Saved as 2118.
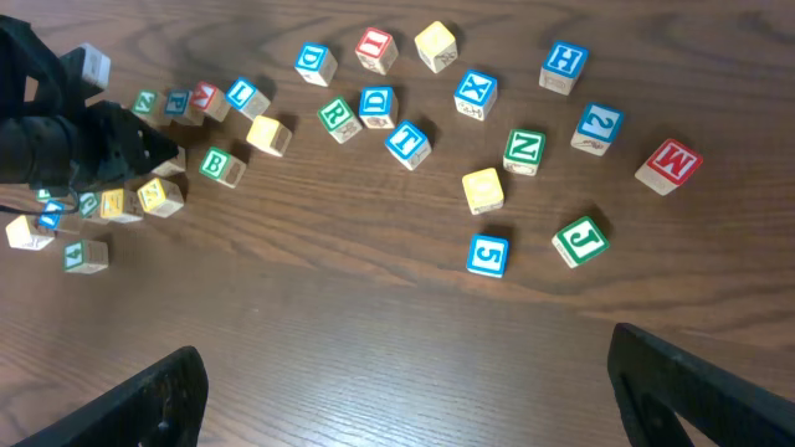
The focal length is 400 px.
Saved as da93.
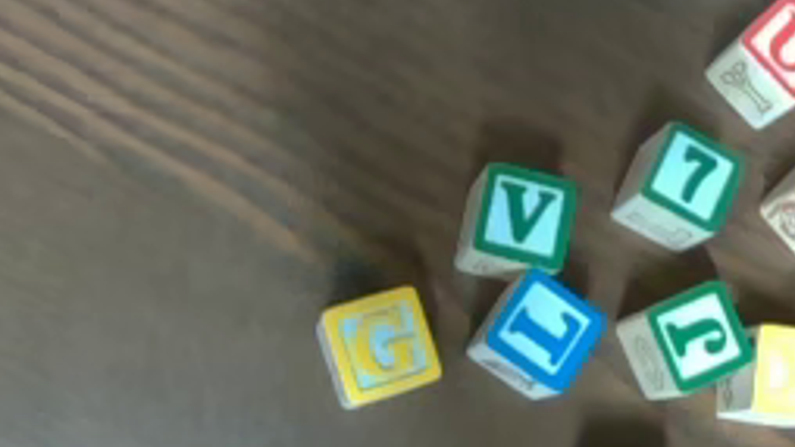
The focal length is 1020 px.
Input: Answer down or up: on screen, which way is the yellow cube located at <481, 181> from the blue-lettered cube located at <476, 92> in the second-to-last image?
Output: down
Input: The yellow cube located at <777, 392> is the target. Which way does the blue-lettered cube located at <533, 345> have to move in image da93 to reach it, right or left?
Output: right
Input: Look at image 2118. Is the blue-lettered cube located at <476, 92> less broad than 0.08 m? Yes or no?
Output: yes
